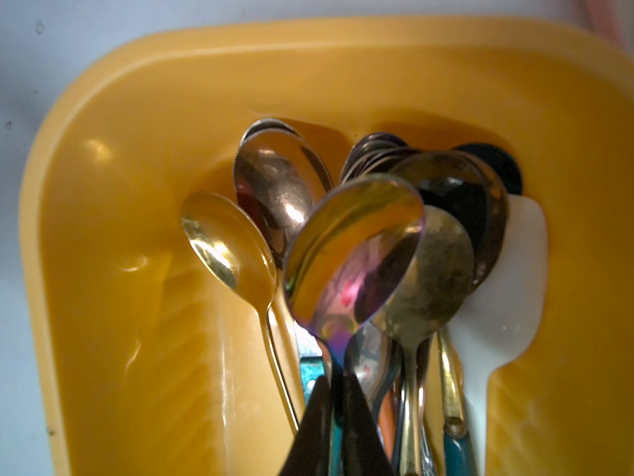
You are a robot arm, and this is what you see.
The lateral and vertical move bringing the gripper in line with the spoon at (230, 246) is 4 centimeters to the left and 4 centimeters up.
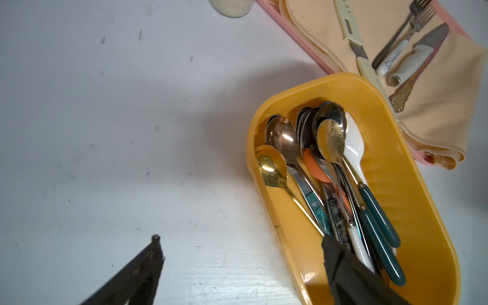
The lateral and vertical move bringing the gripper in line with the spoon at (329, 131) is 10 centimeters to the right and 2 centimeters up.
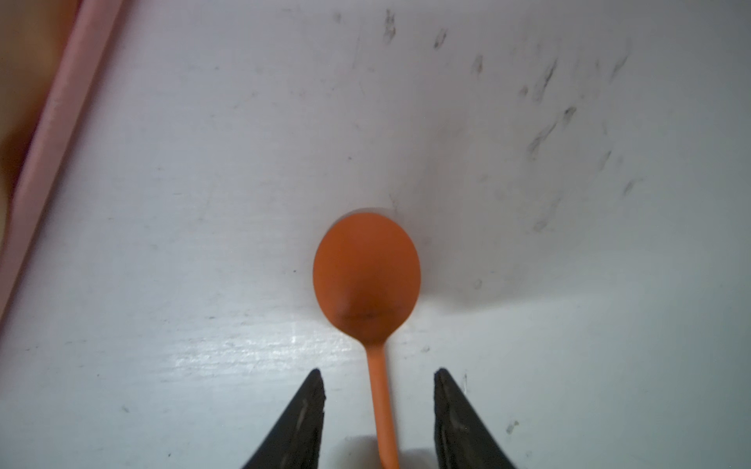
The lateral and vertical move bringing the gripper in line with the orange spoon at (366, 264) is 0 centimeters to the left and 4 centimeters up.
